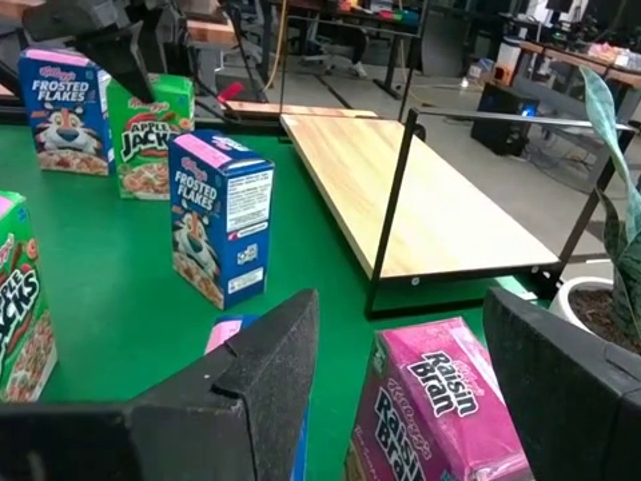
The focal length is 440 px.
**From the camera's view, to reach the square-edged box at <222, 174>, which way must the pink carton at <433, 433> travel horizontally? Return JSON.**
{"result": "left"}

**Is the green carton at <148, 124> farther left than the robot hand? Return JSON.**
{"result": true}

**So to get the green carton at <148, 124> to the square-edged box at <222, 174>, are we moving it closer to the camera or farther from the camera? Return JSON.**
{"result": "closer"}

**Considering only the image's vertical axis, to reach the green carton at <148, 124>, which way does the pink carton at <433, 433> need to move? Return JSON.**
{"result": "up"}

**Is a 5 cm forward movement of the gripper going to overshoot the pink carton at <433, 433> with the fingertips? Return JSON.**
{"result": true}

